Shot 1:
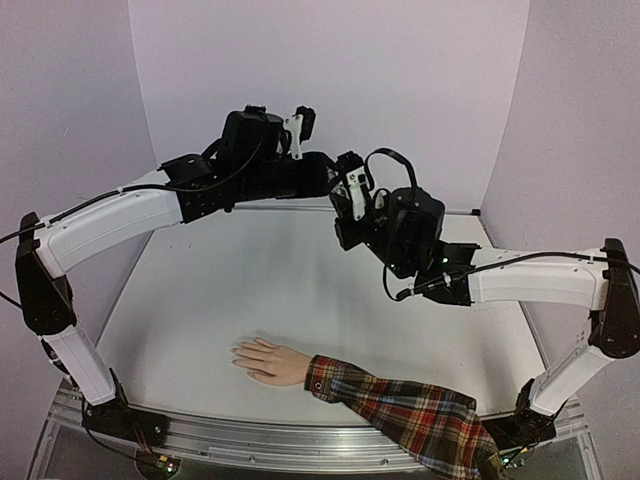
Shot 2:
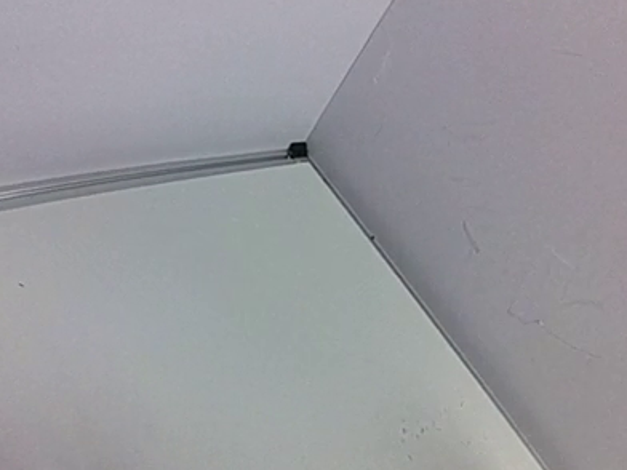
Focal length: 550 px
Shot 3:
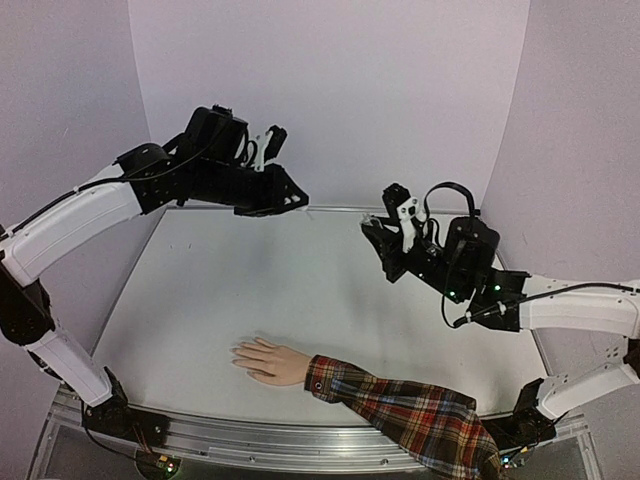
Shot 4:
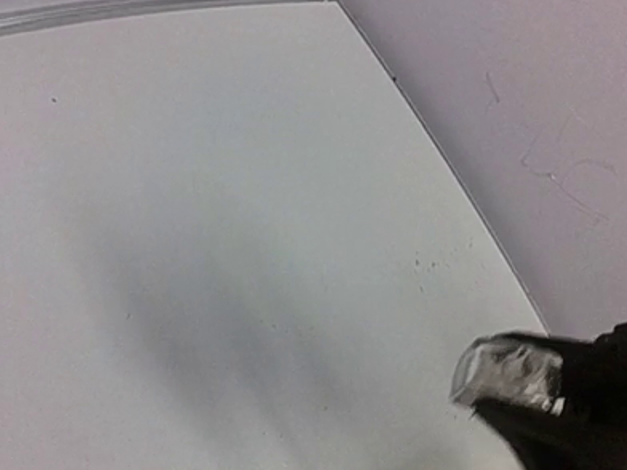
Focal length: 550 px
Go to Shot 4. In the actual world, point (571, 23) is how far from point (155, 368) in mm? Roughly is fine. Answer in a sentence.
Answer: As the crow flies, point (571, 23) to point (155, 368) is 590 mm.
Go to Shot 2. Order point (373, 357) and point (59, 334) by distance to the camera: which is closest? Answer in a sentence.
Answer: In the depth comparison of point (373, 357) and point (59, 334), the closer one is point (59, 334).
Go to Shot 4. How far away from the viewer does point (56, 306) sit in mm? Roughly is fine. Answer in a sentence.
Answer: Along the camera's viewing axis, point (56, 306) is 408 mm out.
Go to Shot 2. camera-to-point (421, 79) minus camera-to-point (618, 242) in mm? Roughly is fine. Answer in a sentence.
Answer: The range offset of point (421, 79) beyond point (618, 242) is 148 mm.
